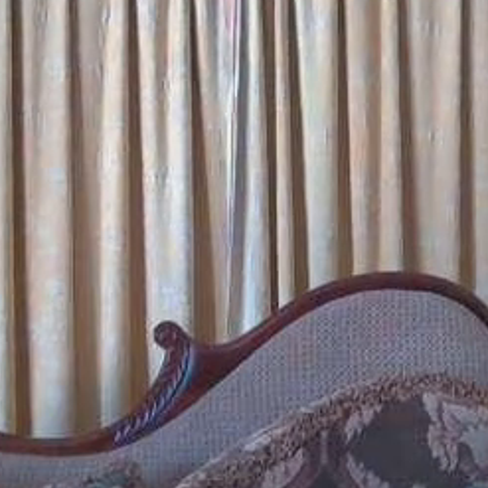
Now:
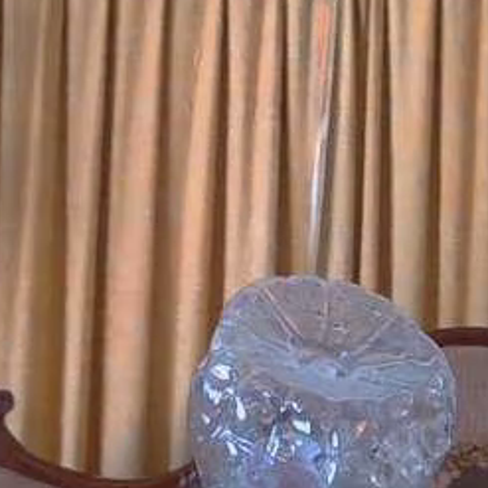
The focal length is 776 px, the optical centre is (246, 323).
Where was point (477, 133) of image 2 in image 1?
[381, 87]
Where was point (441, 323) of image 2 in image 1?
[356, 269]
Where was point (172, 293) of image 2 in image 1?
[93, 255]
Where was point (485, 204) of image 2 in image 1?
[391, 156]
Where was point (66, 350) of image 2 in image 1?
out of view
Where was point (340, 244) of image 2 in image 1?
[256, 199]
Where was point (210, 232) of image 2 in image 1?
[127, 192]
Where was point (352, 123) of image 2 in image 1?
[262, 80]
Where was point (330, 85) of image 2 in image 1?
[239, 43]
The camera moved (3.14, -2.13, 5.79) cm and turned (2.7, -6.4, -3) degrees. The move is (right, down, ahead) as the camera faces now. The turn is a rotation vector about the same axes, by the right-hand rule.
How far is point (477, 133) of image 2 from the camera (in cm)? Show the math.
Match in image 1: (381, 87)
Lens distortion: small
Without the rotation = (381, 87) rotated by (-2.7, 6.4, 3) degrees = (482, 130)
Parallax in x = 482 − 477 = 5 px, too small to triangulate
Estimated depth ≈ 222.4 cm
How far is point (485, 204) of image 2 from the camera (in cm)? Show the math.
Match in image 1: (391, 156)
Lens distortion: small
Without the rotation = (391, 156) rotated by (-2.7, 6.4, 3) degrees = (489, 200)
Parallax in x = 489 − 485 = 4 px, too small to triangulate
Estimated depth ≈ 221.6 cm
